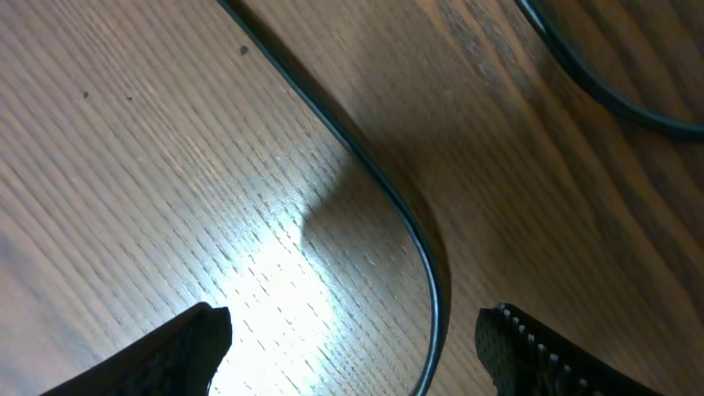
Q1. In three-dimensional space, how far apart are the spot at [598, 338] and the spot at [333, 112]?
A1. Straight line: 4.7 inches.

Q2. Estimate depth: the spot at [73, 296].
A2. The spot at [73, 296] sits about 5.9 inches away.

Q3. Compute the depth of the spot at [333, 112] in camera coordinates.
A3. Roughly 4.8 inches.

